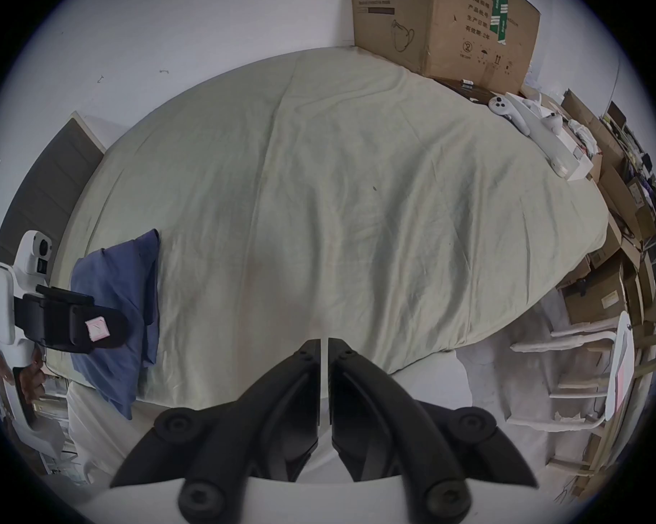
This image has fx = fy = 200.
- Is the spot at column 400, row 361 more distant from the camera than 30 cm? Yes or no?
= No
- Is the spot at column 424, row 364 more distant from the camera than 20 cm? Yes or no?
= No
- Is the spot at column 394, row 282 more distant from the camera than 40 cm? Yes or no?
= No
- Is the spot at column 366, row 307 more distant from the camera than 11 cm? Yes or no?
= Yes
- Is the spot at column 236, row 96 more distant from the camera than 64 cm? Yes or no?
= No
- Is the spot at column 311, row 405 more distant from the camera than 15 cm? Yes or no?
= No
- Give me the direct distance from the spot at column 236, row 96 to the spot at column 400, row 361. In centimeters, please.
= 63.1
